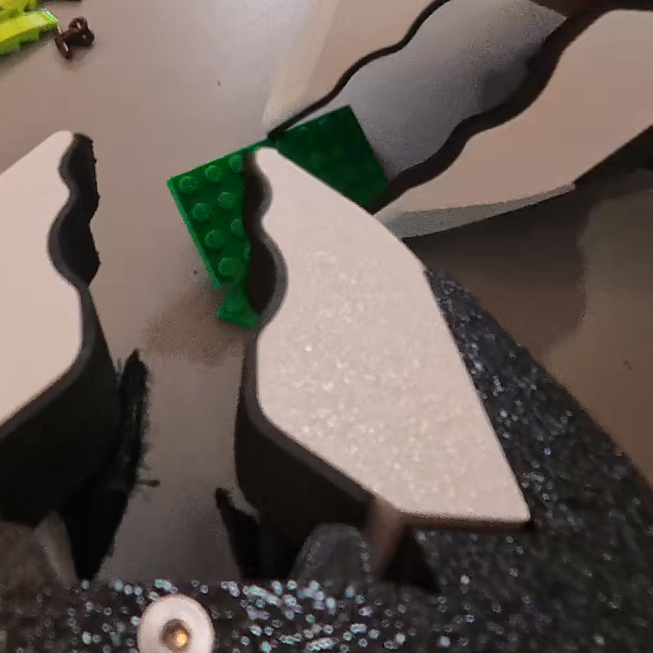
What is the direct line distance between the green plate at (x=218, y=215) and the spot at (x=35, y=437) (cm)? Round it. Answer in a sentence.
The direct distance between the green plate at (x=218, y=215) and the spot at (x=35, y=437) works out to 11 cm.
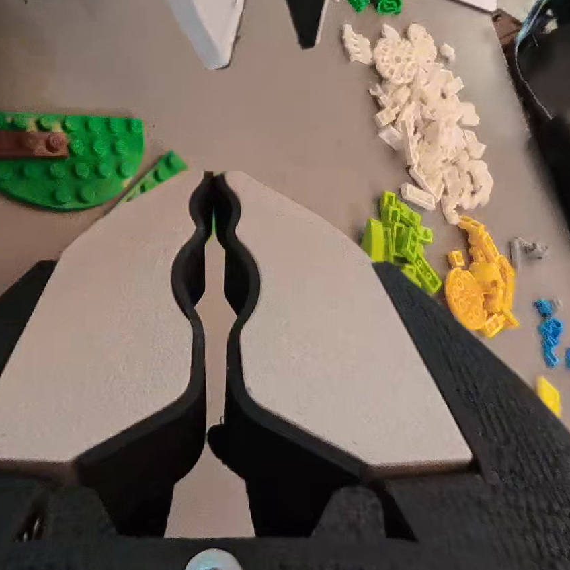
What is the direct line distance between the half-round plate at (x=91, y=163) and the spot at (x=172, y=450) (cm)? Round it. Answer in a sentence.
The direct distance between the half-round plate at (x=91, y=163) and the spot at (x=172, y=450) works out to 12 cm.
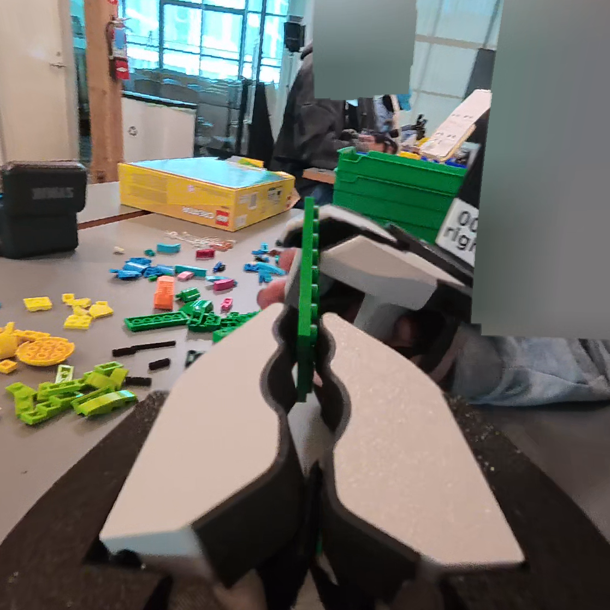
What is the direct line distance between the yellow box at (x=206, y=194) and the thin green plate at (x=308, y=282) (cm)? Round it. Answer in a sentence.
The direct distance between the yellow box at (x=206, y=194) and the thin green plate at (x=308, y=282) works out to 55 cm.
